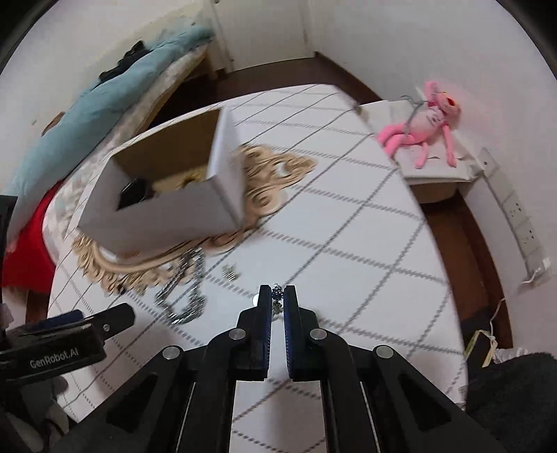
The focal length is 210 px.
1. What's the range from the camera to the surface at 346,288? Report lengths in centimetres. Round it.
roughly 16 centimetres
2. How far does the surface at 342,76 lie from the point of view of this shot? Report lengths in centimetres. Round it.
roughly 128 centimetres
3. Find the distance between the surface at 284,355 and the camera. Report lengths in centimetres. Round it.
roughly 14 centimetres
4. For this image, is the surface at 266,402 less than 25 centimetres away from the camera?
yes
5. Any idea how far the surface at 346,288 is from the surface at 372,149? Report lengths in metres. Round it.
roughly 0.17 metres
